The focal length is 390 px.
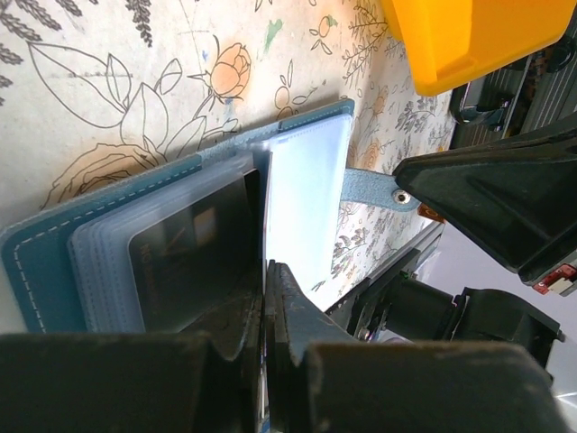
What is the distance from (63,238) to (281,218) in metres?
0.094

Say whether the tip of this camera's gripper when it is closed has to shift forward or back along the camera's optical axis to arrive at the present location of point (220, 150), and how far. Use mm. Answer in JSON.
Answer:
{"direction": "back", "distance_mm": 23}

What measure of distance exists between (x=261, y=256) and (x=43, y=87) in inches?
3.43

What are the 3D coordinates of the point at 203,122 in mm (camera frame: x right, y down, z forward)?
(-27, -29, 120)

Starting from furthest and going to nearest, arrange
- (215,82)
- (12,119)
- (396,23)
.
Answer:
(396,23) > (215,82) > (12,119)

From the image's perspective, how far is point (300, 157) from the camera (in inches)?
6.28

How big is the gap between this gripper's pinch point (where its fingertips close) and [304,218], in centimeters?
4.1

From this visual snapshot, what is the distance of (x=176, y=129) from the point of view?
11.2cm

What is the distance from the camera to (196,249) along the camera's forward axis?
0.372 ft

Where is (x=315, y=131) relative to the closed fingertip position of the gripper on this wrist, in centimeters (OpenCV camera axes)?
(1.9, -5.6, 1.2)

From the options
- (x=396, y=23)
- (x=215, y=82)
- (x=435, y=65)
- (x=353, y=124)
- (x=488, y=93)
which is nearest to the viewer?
(x=215, y=82)

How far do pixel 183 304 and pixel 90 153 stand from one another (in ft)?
0.166

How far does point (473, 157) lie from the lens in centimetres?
19.8

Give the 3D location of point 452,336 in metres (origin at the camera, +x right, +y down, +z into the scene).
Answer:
(0.157, 0.116, 0.377)

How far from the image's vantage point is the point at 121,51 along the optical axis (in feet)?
0.294

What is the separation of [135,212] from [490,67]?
0.187 meters

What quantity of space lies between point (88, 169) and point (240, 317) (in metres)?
0.051

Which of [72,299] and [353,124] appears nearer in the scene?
[72,299]

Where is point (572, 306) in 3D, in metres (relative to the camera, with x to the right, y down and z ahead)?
(0.440, 0.139, 0.613)

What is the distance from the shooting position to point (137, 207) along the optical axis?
94 millimetres

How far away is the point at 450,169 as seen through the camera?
20.2 cm

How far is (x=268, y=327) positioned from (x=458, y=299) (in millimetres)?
375

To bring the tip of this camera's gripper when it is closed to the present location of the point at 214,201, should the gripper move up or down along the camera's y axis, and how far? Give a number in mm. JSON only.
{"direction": "up", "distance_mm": 25}

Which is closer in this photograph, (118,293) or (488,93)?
(118,293)

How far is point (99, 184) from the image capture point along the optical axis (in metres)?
0.096

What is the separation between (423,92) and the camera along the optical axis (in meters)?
0.204

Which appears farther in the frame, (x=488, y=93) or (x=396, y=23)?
(x=488, y=93)
